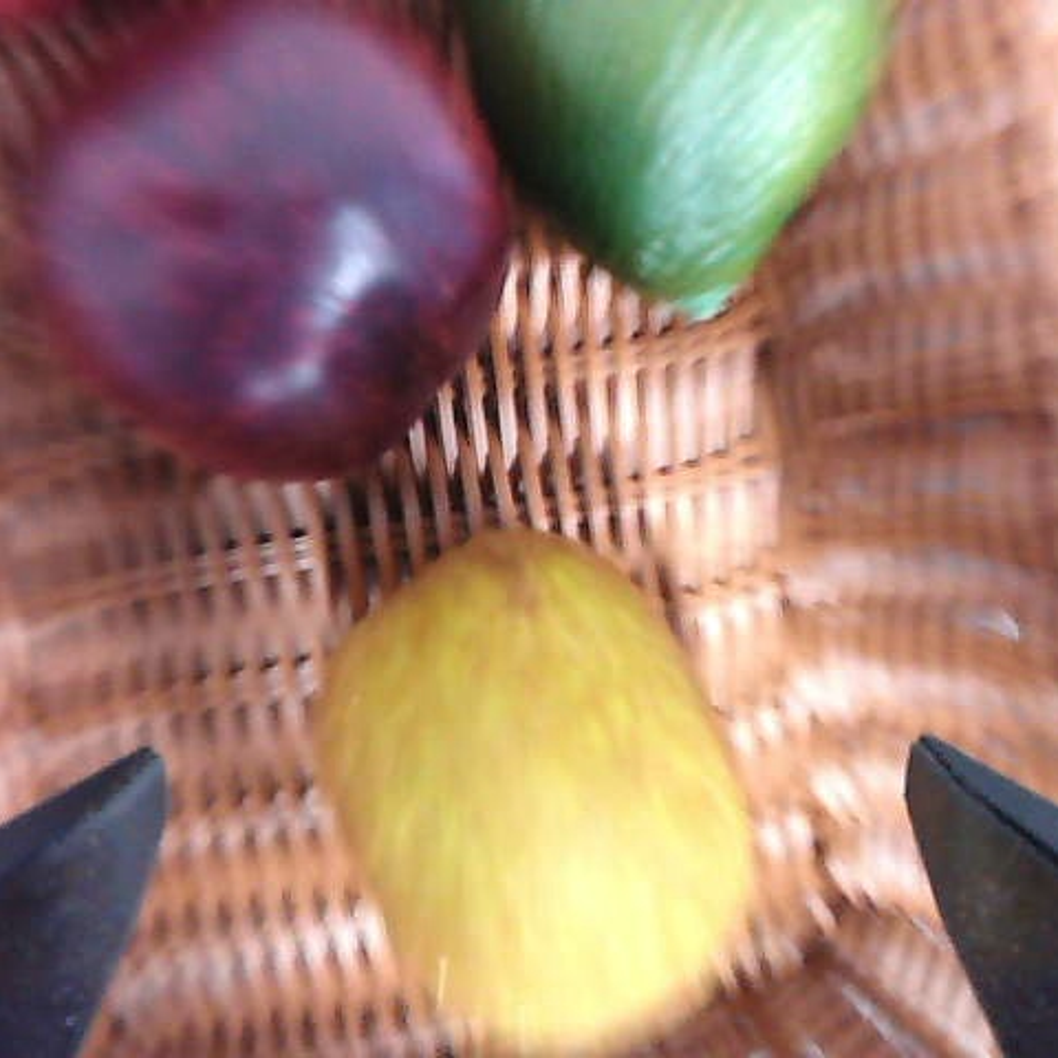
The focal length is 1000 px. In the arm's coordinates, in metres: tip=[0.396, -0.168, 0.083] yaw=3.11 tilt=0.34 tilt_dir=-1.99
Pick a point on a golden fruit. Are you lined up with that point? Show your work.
Golden fruit: pixel (534, 783)
Going straight down, the gripper lands at: (546, 766)
Offset right in the image: about -0.002 m
Offset up in the image: about -0.002 m
Image right, in the arm's axes = (cos(yaw), sin(yaw)) = (cos(3.11), sin(3.11)) = (-1.000, 0.032)
Image up, in the arm's axes = (-sin(yaw), cos(yaw)) = (-0.032, -1.000)
Move = offset right * image right + offset up * image up = -0.002 * (-1.000, 0.032) + (-0.002) * (-0.032, -1.000) = (0.002, 0.002) m
Goal = tip + move = (0.396, -0.168) + (0.002, 0.002) = (0.398, -0.166) m
Distance to move = sqrt(0.002^2 + 0.002^2) = 0.003 m
Lined up (within 0.02 m)? 0.003 < 0.02, so yes
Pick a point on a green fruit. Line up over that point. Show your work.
Green fruit: pixel (682, 122)
Going straight down, the gripper lands at: (546, 766)
Offset right in the image: about 0.017 m
Offset up in the image: about 0.079 m
Image right, in the arm's axes = (cos(yaw), sin(yaw)) = (cos(3.11), sin(3.11)) = (-1.000, 0.032)
Image up, in the arm's axes = (-sin(yaw), cos(yaw)) = (-0.032, -1.000)
Move = offset right * image right + offset up * image up = 0.017 * (-1.000, 0.032) + 0.079 * (-0.032, -1.000) = (-0.020, -0.078) m
Goal = tip + move = (0.396, -0.168) + (-0.020, -0.078) = (0.376, -0.246) m
Distance to move = sqrt((-0.020)^2 + (-0.078)^2) = 0.081 m
Lined up before the move (within 0.02 m)? 0.081 >= 0.02, so no
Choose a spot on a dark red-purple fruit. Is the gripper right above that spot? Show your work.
Dark red-purple fruit: pixel (270, 232)
Going straight down, the gripper lands at: (546, 766)
Offset right in the image: about -0.031 m
Offset up in the image: about 0.062 m
Image right, in the arm's axes = (cos(yaw), sin(yaw)) = (cos(3.11), sin(3.11)) = (-1.000, 0.032)
Image up, in the arm's axes = (-sin(yaw), cos(yaw)) = (-0.032, -1.000)
Move = offset right * image right + offset up * image up = -0.031 * (-1.000, 0.032) + 0.062 * (-0.032, -1.000) = (0.029, -0.063) m
Goal = tip + move = (0.396, -0.168) + (0.029, -0.063) = (0.425, -0.231) m
Distance to move = sqrt(0.029^2 + (-0.063)^2) = 0.069 m
Lined up (within 0.02 m)? 0.069 >= 0.02, so no
